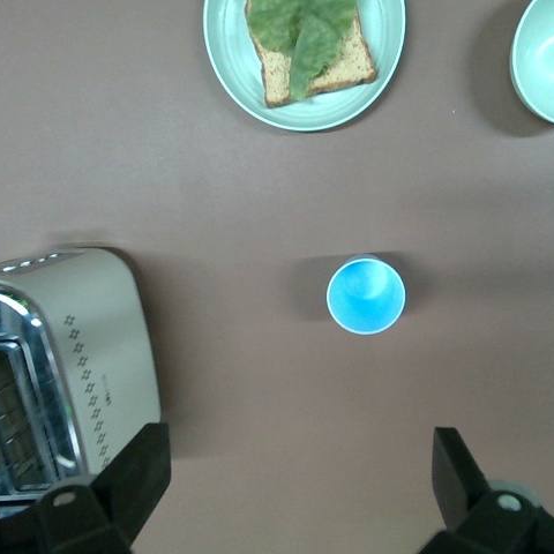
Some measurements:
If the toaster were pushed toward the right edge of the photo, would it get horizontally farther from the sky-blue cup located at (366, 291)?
No.
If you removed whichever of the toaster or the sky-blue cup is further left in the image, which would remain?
The sky-blue cup.
